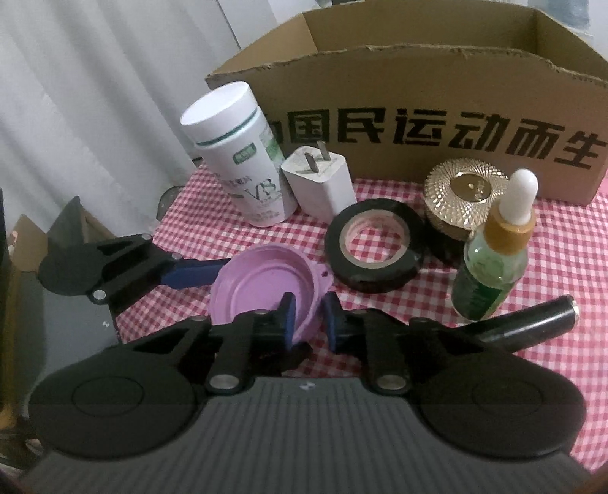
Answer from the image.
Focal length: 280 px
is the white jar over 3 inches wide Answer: Nope
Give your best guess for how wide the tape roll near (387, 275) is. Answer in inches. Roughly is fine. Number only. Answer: 3
